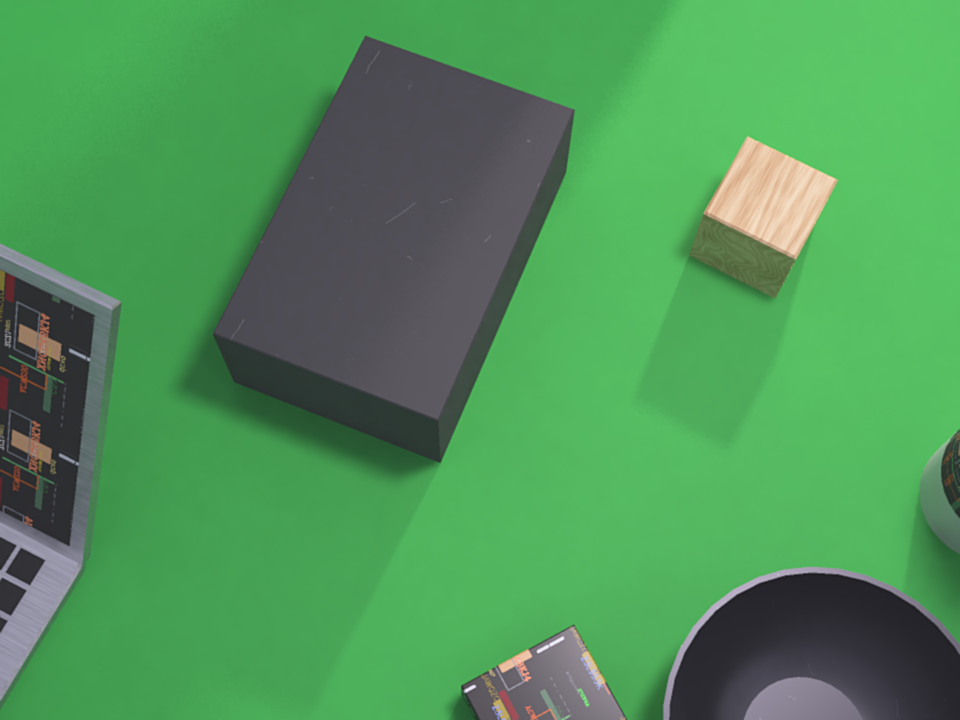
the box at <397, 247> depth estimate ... 792 mm
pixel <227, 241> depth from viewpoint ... 879 mm
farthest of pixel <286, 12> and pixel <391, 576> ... pixel <286, 12>
